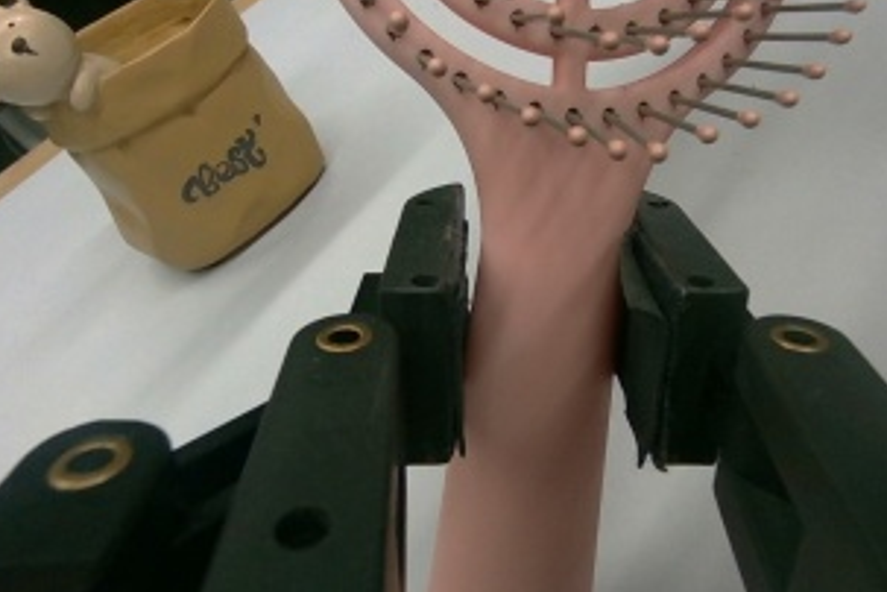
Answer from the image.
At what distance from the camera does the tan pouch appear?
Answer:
approx. 21.5 centimeters
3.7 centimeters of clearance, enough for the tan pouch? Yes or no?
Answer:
no
